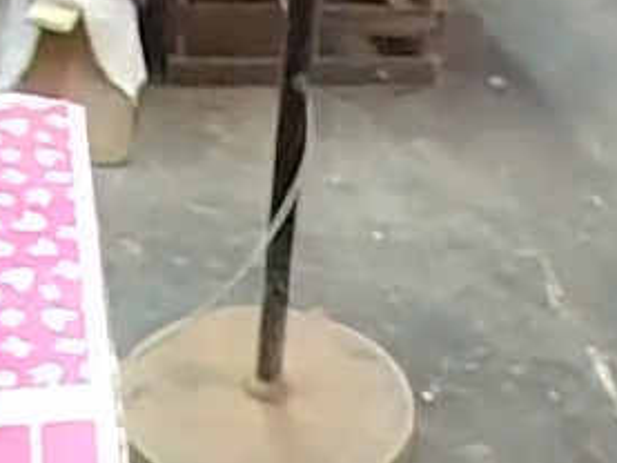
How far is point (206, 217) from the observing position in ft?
6.886

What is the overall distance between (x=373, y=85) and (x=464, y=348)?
887 mm

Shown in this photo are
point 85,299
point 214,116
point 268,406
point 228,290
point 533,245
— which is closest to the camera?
point 85,299

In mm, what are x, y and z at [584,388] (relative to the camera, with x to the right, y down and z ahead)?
(391, 222, 1767)

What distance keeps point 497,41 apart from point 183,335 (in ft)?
4.628

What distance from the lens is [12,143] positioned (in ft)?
3.207

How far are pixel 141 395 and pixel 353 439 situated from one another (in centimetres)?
28.4

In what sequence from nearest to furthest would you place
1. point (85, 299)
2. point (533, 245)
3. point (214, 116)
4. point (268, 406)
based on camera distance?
point (85, 299), point (268, 406), point (533, 245), point (214, 116)

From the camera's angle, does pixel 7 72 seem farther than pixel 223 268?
Yes

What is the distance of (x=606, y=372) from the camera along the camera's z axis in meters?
1.719

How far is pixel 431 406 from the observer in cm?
171.4

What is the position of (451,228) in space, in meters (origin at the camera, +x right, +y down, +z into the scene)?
(0.238, -0.006, 2.072)

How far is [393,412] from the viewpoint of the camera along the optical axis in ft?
5.551

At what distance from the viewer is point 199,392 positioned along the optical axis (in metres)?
1.598

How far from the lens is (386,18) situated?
8.167 feet

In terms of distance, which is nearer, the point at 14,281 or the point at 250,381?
the point at 14,281

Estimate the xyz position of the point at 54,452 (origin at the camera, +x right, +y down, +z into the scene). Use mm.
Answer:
(-148, 129, 722)

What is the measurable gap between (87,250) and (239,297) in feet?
3.226

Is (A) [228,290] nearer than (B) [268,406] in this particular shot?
No

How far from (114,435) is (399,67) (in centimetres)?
192.2

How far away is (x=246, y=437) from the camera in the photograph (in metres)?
1.589

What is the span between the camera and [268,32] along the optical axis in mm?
2396

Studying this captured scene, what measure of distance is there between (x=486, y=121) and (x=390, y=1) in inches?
13.11
